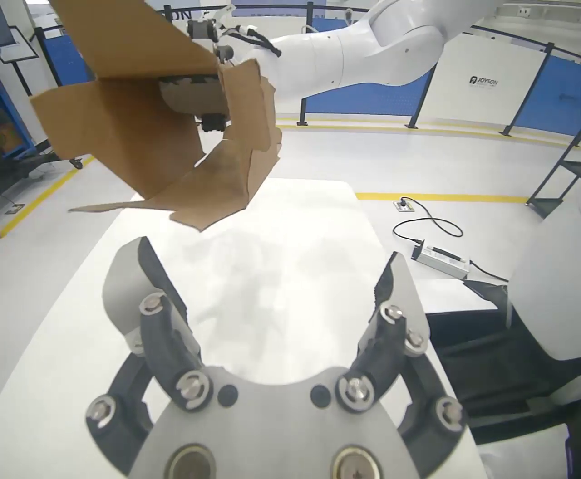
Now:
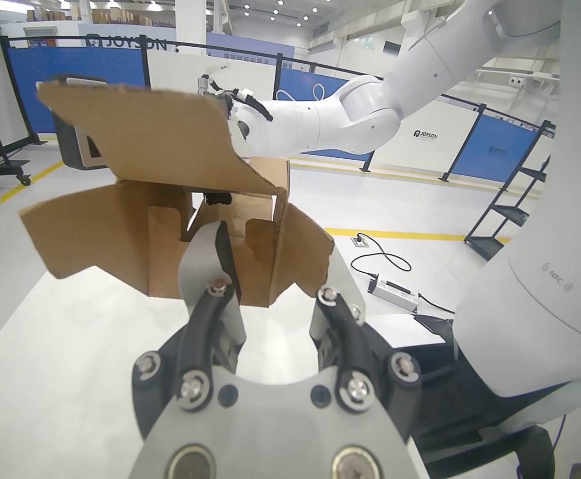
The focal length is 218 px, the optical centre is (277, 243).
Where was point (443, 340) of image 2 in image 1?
[495, 306]
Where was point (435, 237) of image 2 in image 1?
[493, 199]
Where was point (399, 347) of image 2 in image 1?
[444, 311]
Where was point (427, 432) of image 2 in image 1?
[471, 397]
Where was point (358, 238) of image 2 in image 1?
[402, 203]
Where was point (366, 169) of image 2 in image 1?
[412, 126]
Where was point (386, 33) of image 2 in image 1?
out of view
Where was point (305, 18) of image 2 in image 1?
out of view
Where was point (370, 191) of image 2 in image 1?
[416, 150]
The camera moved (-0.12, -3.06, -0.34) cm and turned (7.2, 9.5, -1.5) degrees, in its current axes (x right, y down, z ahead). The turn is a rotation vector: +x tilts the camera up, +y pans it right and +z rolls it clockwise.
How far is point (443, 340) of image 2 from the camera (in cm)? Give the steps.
Match in image 1: (495, 306)
Lens distortion: too large to triangulate
Depth ≈ 67.9 cm
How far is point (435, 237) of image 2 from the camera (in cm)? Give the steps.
Match in image 1: (493, 199)
Lens distortion: too large to triangulate
Depth ≈ 194.3 cm
